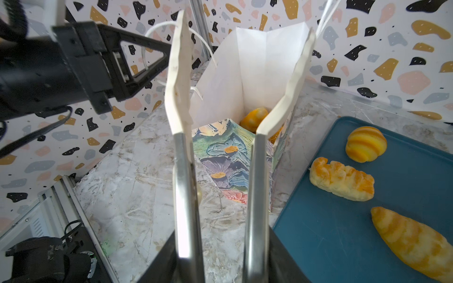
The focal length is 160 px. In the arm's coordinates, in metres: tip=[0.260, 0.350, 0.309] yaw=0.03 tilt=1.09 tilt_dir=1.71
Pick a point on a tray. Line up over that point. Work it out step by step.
Tray: pixel (324, 229)
Going straight down, the gripper lands at: (221, 231)
Error right in the image ≈ 0.151 m
Error up in the image ≈ 0.031 m
Image right, in the arm's axes = (cos(yaw), sin(yaw)) = (cos(0.03), sin(0.03)) = (1.000, 0.030)
Image up, in the arm's axes = (-sin(yaw), cos(yaw)) = (-0.030, 1.000)
Move = error right × image right + error up × image up = 0.151 × (1.000, 0.030) + 0.031 × (-0.030, 1.000) = (0.150, 0.036) m
Target = tip + move = (0.260, 0.350) + (0.150, 0.036) = (0.410, 0.386) m
Distance to move = √(0.150² + 0.036²) = 0.154 m
Lined up before the move (within 0.02 m)? 0.154 ≥ 0.02, so no
